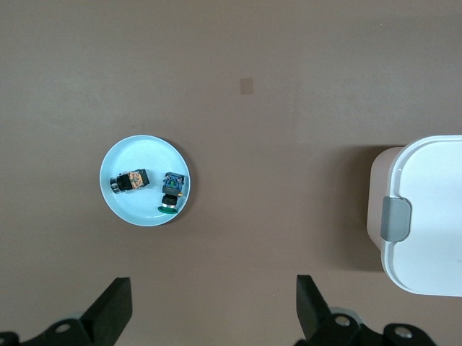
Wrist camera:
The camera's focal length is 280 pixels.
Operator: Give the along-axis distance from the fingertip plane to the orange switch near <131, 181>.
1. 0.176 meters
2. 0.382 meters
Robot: 2
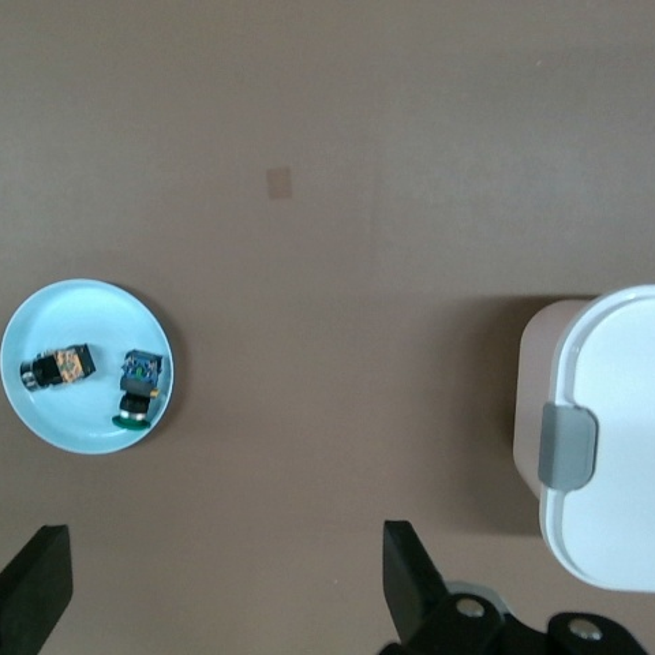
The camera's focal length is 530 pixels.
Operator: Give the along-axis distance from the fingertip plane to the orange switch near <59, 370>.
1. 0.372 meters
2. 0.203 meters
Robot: 1
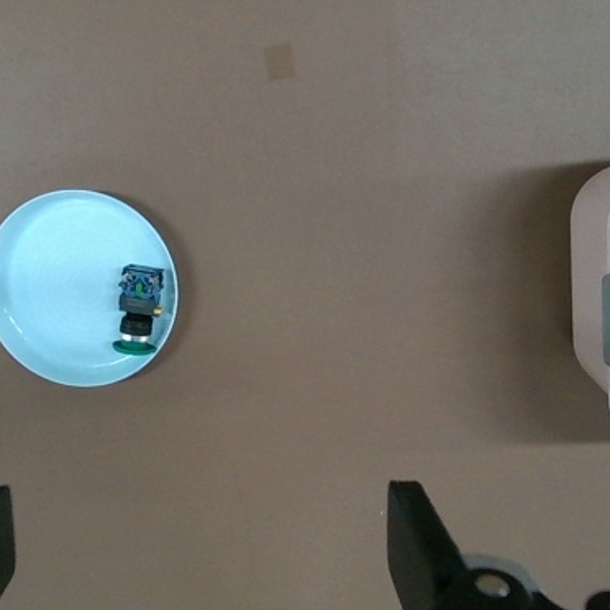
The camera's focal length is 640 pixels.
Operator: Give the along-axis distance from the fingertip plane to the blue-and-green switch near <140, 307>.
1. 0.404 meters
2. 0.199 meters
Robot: 1
